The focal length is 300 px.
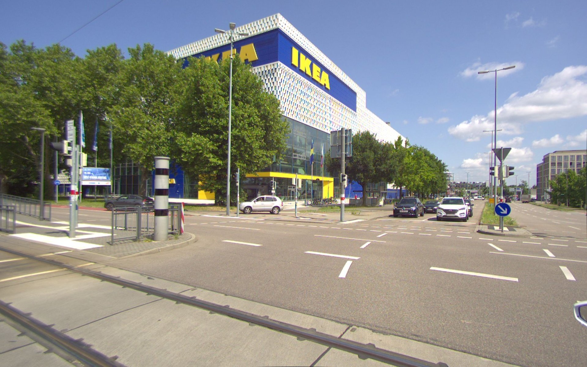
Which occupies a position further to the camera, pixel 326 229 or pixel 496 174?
pixel 496 174

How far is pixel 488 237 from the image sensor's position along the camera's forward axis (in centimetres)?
1107

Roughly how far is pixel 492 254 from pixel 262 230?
783cm

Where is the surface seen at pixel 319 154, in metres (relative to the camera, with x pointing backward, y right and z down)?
(-52.24, 4.15, -5.17)

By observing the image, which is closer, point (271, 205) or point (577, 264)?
point (577, 264)

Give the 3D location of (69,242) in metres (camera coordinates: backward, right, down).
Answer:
(-8.32, -6.25, 1.50)

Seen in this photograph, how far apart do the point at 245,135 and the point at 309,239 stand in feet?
72.9

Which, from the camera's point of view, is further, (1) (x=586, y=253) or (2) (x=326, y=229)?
(2) (x=326, y=229)

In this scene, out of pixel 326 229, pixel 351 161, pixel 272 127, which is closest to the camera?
pixel 326 229

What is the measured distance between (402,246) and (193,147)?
87.0ft

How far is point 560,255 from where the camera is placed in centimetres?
775

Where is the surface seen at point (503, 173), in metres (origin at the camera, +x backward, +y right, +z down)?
(-15.52, 10.69, -0.61)

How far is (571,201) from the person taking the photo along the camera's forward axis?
248 feet

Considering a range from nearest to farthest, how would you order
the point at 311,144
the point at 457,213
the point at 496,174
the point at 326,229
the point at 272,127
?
the point at 326,229 < the point at 496,174 < the point at 457,213 < the point at 272,127 < the point at 311,144

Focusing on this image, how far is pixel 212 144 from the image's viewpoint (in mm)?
31004

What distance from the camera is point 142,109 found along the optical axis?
40.3 metres

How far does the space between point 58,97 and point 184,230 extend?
38.5m

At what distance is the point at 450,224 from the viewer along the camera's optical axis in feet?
54.6

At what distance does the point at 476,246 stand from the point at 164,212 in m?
10.1

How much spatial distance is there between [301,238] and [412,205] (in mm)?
16911

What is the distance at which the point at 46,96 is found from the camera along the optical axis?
36.0m

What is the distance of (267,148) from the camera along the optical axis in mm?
36687

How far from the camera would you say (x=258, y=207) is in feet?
91.6
